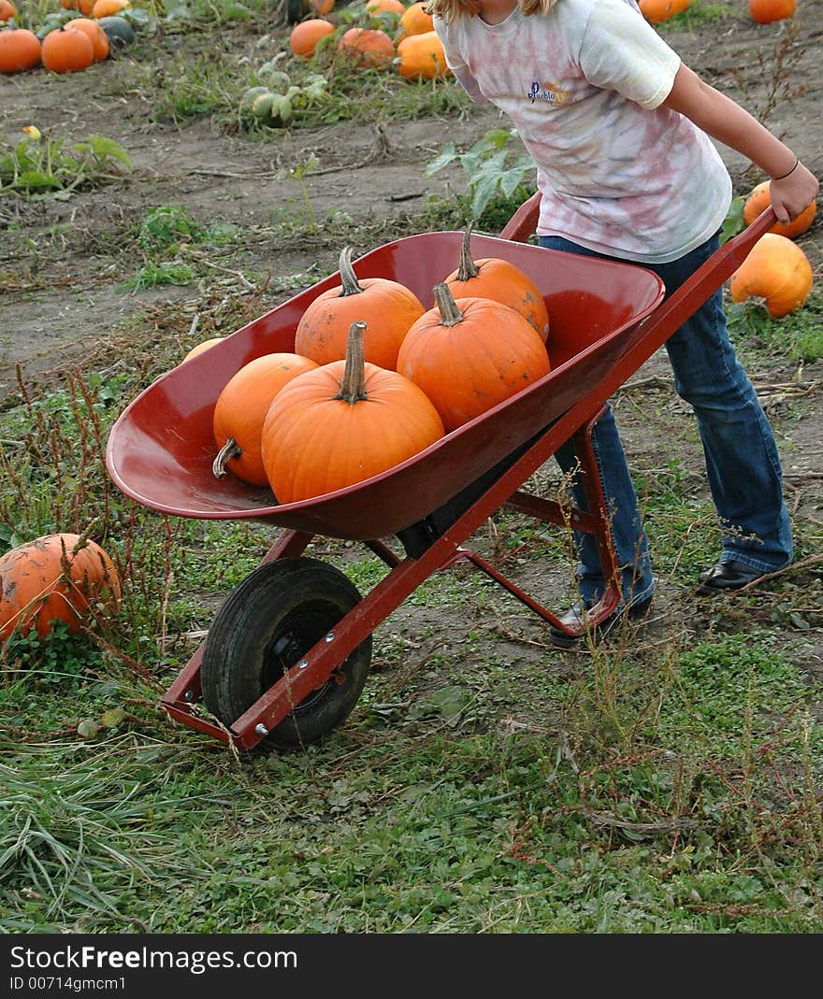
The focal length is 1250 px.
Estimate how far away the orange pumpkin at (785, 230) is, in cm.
515.2
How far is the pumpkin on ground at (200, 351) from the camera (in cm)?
497.3
